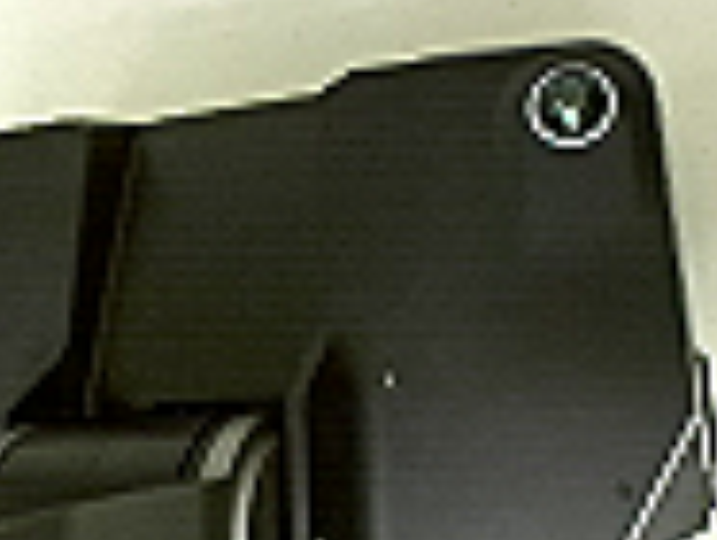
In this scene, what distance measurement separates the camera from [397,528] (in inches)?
16.03

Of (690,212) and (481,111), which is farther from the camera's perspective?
(690,212)

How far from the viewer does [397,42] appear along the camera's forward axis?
788 millimetres

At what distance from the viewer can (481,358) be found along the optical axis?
41.6 cm

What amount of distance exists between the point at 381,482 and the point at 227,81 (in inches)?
22.89

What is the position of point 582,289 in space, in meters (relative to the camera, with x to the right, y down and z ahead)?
(0.135, 0.012, 0.408)

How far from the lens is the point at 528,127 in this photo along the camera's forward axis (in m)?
0.436

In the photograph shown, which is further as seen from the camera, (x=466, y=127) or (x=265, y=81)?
(x=265, y=81)

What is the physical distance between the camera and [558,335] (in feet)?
1.333

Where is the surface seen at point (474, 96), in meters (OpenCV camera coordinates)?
(0.076, -0.114, 0.452)

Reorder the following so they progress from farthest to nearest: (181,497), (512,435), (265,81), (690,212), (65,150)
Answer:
(265,81), (690,212), (65,150), (512,435), (181,497)

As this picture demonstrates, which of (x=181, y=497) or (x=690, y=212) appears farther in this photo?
(x=690, y=212)

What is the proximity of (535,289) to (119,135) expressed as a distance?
360mm

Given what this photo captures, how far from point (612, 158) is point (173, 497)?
0.312 m

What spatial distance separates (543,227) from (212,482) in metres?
0.238

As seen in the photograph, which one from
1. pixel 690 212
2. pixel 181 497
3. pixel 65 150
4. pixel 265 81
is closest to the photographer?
pixel 181 497

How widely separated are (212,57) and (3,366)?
46.8 cm

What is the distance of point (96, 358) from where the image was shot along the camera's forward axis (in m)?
0.535

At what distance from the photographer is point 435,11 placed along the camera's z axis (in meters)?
0.778

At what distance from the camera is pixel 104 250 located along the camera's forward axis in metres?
0.553

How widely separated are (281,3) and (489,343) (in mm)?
580

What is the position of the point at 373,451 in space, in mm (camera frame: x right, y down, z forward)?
(10, 109, 420)

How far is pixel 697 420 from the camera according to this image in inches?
14.79
